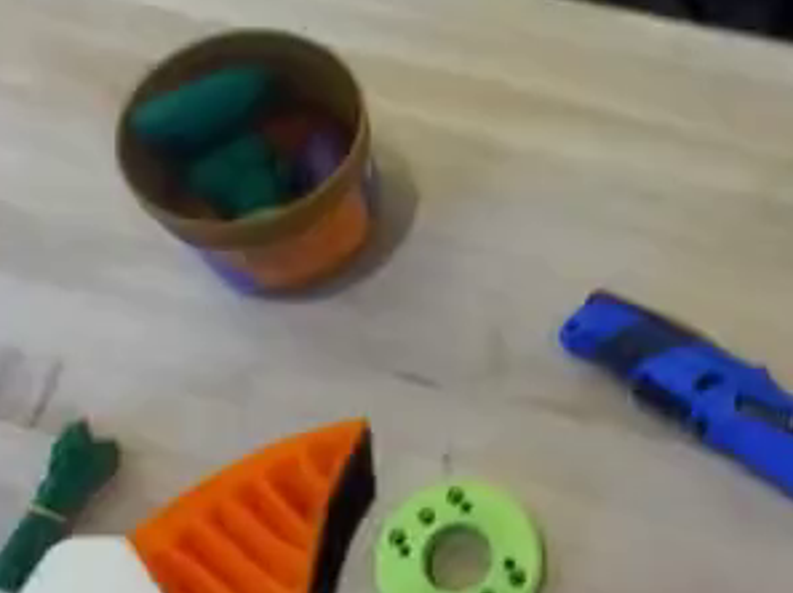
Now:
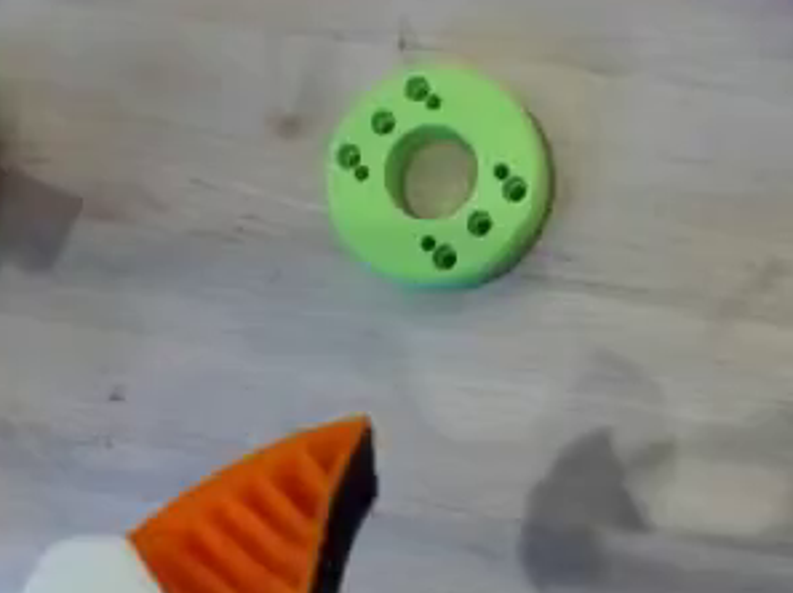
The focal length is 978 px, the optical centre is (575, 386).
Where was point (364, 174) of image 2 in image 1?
[406, 552]
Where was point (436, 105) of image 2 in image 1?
[467, 509]
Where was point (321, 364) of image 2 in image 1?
out of view
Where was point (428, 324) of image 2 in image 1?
out of view
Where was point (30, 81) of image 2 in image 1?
[162, 449]
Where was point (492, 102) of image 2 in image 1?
[508, 512]
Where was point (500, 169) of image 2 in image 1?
[508, 561]
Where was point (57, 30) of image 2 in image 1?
[191, 416]
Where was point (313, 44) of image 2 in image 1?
[381, 451]
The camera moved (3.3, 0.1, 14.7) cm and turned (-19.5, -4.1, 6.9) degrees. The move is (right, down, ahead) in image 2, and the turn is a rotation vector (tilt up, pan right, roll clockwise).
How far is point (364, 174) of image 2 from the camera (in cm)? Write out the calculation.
In image 1: (406, 552)
Lens distortion: small
Without the rotation = (406, 552) rotated by (19.5, 4.1, -6.9) degrees = (479, 231)
Shift in x = 479 - 364 = 115 px
Pixels from centre = 479 - 575 = -96 px
Depth = (focal length × move right - pixels from centre × move ahead) / shift = (978 × 3.3 - (-96) × 14.7) / 115 = (3227.4 - (-1411.2)) / 115 = 4638.6 / 115 = 40.3 cm
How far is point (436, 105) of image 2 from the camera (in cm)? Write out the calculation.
In image 1: (467, 509)
Lens distortion: small
Without the rotation = (467, 509) rotated by (19.5, 4.1, -6.9) degrees = (532, 181)
Shift in x = 532 - 436 = 96 px
Pixels from centre = 532 - 575 = -43 px
Depth = (focal length × move right - pixels from centre × move ahead) / shift = (978 × 3.3 - (-43) × 14.7) / 96 = (3227.4 - (-632.1)) / 96 = 3859.5 / 96 = 40.2 cm
